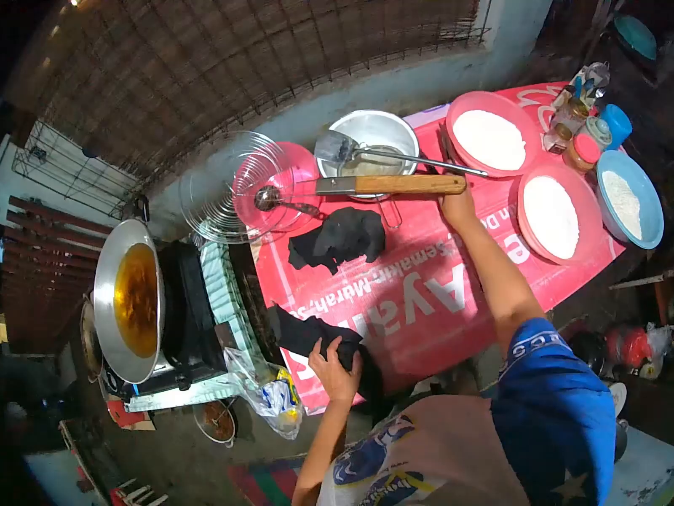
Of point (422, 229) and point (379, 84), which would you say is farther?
point (379, 84)

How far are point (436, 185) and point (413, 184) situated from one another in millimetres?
41

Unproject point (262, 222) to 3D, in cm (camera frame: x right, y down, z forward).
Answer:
(-19.1, -7.7, 64.7)

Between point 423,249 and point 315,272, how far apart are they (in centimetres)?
24.5

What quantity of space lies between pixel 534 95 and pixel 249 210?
3.091 ft

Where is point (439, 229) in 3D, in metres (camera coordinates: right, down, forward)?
(0.226, -0.053, 0.542)

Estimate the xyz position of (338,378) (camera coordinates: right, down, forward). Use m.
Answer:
(-0.002, 0.242, 0.460)

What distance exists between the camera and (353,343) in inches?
20.56

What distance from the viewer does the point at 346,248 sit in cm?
56.2

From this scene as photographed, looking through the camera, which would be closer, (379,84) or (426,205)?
(426,205)

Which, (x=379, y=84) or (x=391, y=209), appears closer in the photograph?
(x=391, y=209)

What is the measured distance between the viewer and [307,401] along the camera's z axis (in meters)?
0.515

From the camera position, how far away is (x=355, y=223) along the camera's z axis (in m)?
0.559

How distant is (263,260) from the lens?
62.4 centimetres

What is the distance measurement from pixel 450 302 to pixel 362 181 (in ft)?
0.993

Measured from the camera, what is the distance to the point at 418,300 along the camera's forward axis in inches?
20.47

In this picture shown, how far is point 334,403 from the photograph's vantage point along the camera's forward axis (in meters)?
0.442

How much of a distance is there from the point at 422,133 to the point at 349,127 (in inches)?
7.23

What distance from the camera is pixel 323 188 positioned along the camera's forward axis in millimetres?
503

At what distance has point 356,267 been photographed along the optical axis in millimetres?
569

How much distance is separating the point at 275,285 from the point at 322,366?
220 millimetres
